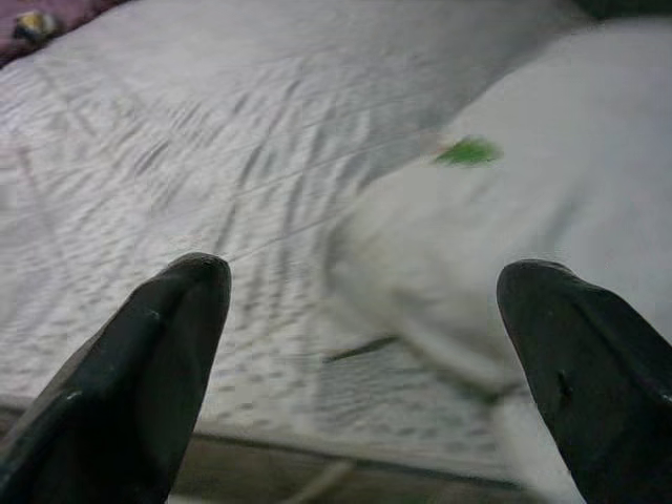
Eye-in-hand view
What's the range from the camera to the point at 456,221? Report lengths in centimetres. approximately 29.5 centimetres
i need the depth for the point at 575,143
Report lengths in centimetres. approximately 30.1 centimetres
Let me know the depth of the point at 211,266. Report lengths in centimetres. approximately 9.3 centimetres
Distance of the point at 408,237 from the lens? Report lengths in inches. approximately 12.2 inches
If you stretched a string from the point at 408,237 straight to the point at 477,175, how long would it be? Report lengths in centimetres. approximately 6.7 centimetres
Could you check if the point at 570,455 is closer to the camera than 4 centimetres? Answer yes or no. no
